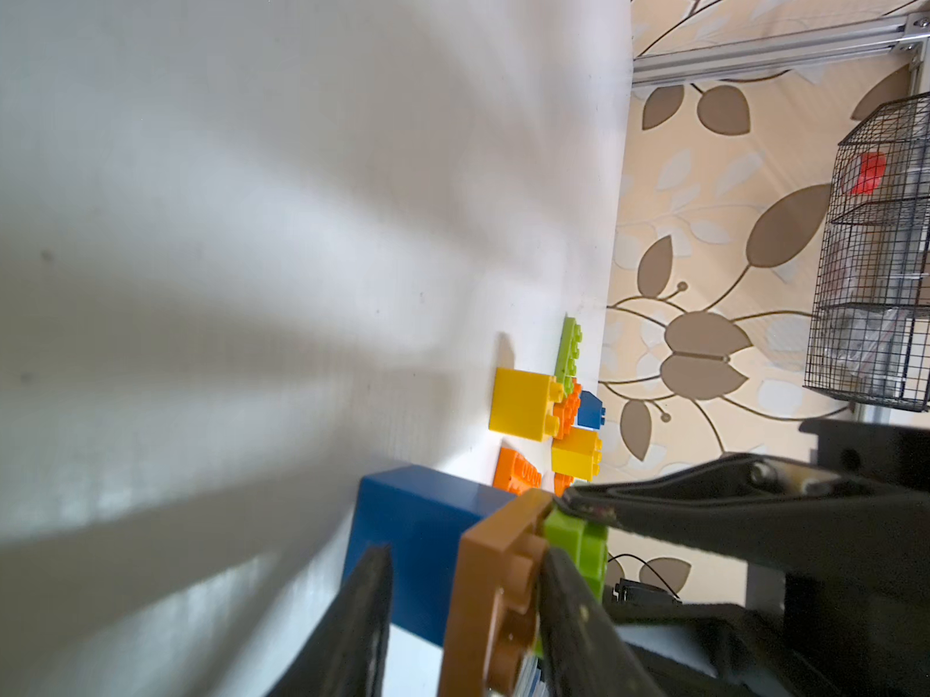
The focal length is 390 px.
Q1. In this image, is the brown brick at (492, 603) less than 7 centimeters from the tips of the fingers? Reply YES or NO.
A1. YES

